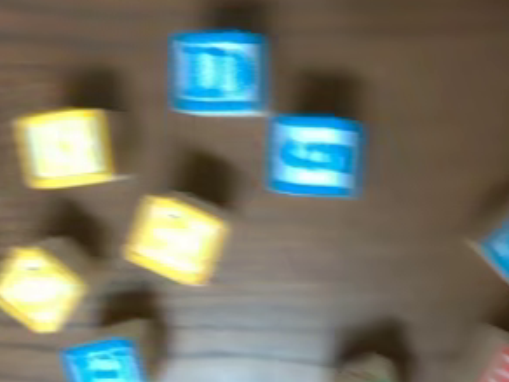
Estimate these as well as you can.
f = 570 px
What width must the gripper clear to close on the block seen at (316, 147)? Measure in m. 0.037 m
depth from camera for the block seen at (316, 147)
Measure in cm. 22.1 cm
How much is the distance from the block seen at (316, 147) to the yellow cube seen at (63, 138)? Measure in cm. 10.4 cm
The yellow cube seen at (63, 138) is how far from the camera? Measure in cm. 23.3 cm
